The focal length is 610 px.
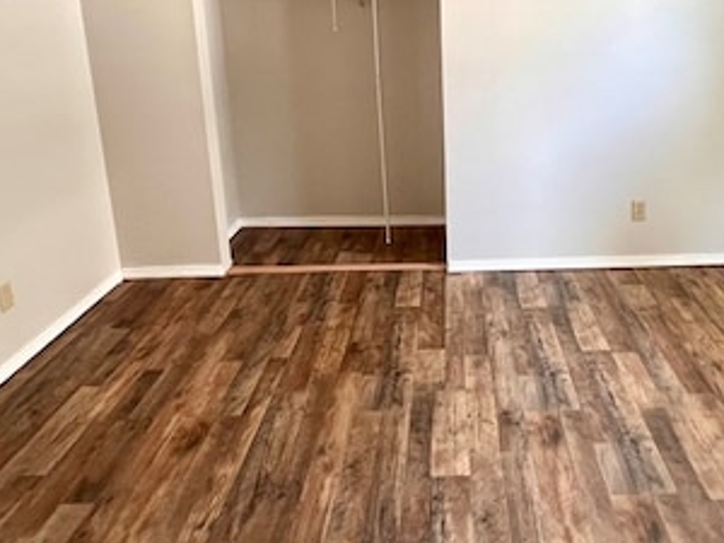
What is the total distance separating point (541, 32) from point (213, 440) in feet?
7.66

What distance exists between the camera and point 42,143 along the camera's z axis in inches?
119

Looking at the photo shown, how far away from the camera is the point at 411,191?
4267 millimetres

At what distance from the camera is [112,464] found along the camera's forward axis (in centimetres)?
235

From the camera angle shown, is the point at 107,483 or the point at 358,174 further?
the point at 358,174

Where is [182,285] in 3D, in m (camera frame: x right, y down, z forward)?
(-0.93, 0.02, 3.65)

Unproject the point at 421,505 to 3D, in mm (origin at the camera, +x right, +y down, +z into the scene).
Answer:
(205, 667, 1997)

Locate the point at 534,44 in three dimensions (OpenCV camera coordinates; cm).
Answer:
(91, -119, 294)

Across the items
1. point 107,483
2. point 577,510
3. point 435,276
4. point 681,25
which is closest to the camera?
point 577,510

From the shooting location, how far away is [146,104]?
3369 millimetres

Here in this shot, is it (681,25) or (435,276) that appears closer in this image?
(681,25)

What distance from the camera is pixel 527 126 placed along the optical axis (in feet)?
10.2

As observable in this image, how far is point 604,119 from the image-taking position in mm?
3048

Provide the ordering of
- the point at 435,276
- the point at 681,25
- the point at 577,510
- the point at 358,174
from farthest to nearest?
the point at 358,174, the point at 435,276, the point at 681,25, the point at 577,510

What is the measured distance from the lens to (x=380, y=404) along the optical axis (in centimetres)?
248

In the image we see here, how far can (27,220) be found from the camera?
9.82 feet

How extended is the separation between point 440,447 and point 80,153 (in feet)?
7.64

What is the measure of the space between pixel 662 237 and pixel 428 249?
55.2 inches

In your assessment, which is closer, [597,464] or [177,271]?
[597,464]

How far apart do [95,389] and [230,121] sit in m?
2.08

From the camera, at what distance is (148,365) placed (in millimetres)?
2908

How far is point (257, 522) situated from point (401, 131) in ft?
8.93

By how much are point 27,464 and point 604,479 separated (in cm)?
189
